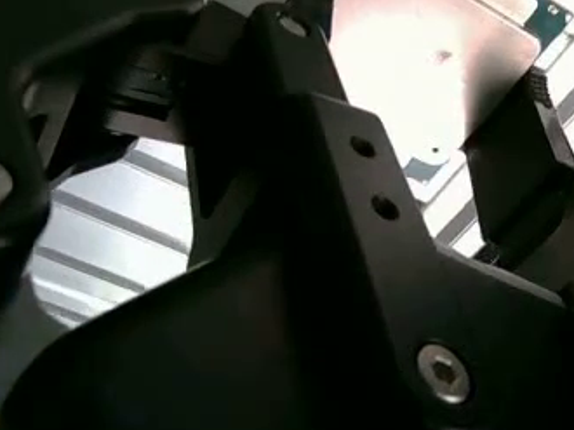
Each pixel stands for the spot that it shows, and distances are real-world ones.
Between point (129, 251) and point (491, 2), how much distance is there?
243 millimetres

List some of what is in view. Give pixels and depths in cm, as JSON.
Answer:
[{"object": "cpu", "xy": [435, 40], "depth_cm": 13.8}]

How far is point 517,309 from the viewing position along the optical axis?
0.09 metres

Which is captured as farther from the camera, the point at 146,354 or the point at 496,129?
the point at 496,129

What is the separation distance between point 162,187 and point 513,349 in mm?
240

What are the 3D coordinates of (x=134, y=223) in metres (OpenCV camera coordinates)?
(-0.069, 0.004, 0.327)

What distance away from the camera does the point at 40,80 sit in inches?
3.41

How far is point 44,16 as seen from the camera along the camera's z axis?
0.09m

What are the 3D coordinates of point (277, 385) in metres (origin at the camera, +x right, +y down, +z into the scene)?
(-0.001, 0.017, 0.070)

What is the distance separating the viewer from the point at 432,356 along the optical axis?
0.07 metres

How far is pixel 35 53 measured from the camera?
3.32 inches

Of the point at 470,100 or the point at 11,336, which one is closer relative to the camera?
the point at 11,336

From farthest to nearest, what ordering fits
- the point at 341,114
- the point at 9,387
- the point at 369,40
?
the point at 369,40
the point at 341,114
the point at 9,387

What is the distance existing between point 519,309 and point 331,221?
0.107ft

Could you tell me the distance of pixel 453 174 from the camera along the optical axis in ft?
0.95

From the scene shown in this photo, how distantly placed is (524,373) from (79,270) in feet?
0.98

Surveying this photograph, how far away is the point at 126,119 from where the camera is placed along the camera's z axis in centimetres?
10.8

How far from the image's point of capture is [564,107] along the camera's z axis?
10.26 inches
